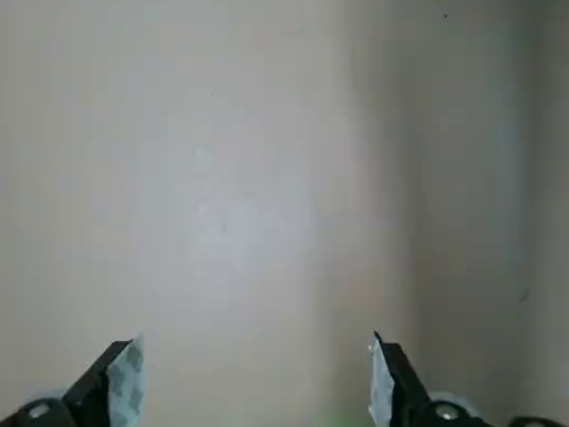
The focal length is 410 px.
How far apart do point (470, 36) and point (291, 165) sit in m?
0.268

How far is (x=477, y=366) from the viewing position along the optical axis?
2.034ft

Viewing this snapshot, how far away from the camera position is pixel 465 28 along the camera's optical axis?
1.623 feet

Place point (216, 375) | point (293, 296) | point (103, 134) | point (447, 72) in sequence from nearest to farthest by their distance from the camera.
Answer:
1. point (447, 72)
2. point (103, 134)
3. point (293, 296)
4. point (216, 375)

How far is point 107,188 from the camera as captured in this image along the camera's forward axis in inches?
22.43

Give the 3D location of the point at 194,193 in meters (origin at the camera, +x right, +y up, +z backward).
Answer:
(-0.123, 0.027, -0.566)

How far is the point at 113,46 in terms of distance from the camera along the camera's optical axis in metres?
0.518

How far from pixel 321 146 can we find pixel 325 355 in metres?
0.317

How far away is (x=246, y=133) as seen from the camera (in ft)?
1.774

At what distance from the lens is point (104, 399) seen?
116mm

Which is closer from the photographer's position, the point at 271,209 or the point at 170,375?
the point at 271,209

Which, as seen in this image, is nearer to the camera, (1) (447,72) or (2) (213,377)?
(1) (447,72)

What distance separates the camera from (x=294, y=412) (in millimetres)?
659

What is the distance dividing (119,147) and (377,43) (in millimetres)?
360

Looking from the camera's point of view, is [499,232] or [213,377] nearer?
[499,232]

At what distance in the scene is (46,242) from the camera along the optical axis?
0.596m

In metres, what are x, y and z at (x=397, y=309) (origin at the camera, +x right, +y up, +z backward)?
(0.165, -0.140, -0.600)

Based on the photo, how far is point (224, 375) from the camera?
64.5cm

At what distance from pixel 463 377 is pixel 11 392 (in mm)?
730

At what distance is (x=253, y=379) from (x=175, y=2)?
546 mm

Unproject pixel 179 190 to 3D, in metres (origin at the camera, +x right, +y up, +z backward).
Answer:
(-0.144, 0.031, -0.566)

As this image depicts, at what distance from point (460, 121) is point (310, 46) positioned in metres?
0.212

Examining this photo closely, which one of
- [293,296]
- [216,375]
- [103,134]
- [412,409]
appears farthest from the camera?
[216,375]
